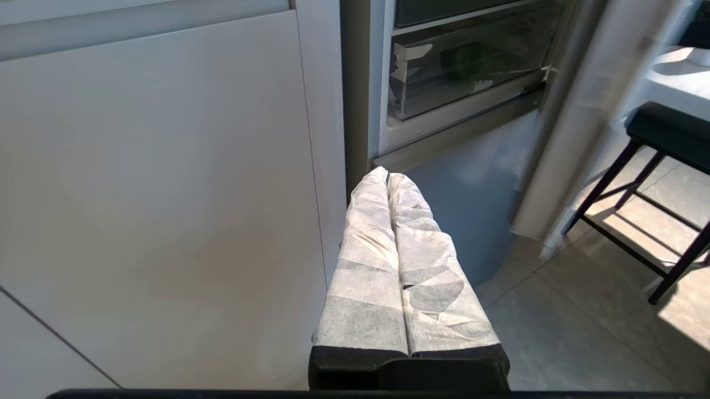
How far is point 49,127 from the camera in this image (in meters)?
0.41

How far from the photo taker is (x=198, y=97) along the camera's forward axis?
483mm

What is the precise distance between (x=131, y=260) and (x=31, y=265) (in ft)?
0.38

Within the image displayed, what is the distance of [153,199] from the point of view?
1.738 ft

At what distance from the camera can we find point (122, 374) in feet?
2.31

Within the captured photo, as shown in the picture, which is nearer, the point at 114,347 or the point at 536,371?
the point at 114,347

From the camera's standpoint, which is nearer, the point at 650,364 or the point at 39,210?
the point at 39,210

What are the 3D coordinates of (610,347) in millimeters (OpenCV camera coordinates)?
(896, 498, 1251)

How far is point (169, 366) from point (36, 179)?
0.50 metres

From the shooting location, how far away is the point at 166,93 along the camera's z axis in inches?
18.05

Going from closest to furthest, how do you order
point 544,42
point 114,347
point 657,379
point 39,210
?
point 39,210
point 114,347
point 544,42
point 657,379

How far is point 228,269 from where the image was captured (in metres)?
0.70

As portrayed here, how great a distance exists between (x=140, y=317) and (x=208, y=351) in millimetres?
216

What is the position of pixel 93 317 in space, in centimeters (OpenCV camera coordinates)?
(-41.8, 18.4, 58.9)

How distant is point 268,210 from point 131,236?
21.8 centimetres

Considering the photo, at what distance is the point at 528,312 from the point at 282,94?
4.065 ft

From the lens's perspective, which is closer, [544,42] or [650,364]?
[544,42]

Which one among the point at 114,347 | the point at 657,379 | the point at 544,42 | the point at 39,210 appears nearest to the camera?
the point at 39,210

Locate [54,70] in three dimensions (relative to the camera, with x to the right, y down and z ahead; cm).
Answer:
(-31.4, -14.2, 38.6)

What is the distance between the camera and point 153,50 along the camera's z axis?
1.391 feet

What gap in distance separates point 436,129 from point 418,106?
3.44 inches

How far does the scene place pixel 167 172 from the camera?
51.8 cm

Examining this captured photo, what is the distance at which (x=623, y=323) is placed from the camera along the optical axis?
131.2 centimetres
